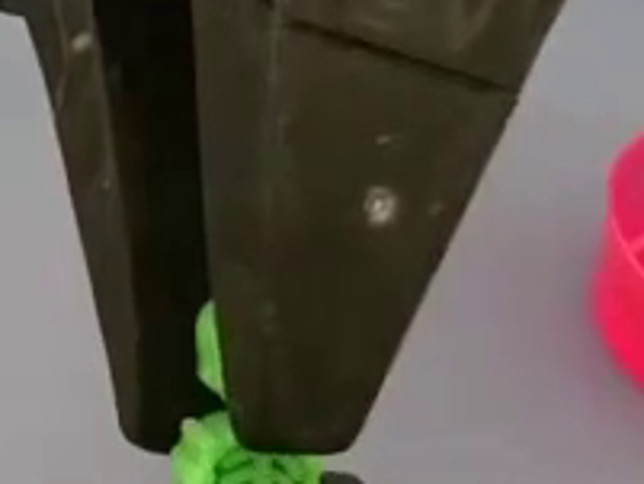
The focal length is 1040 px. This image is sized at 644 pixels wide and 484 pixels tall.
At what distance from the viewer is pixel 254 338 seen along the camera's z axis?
0.290ft

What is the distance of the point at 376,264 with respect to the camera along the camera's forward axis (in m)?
0.09

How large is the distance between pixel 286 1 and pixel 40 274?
28.0 cm

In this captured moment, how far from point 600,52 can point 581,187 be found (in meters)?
0.09

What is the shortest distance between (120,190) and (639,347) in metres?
0.27

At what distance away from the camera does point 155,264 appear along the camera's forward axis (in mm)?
101

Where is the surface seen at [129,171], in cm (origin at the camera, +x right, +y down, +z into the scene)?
(-1.9, -0.7, 10.2)

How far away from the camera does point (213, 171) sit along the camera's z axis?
0.09 meters

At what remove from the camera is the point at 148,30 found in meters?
0.11

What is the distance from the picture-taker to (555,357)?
13.88 inches

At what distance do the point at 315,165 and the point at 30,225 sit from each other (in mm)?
293

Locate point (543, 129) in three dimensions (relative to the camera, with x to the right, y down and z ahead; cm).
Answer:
(8.2, -4.2, 43.6)

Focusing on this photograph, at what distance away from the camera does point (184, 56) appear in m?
0.11

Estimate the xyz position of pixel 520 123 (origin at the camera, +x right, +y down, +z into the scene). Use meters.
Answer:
(0.074, -0.045, 0.438)

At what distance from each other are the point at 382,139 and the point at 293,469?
32 millimetres

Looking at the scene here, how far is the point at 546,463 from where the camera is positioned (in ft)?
1.05

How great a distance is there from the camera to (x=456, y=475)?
12.34 inches
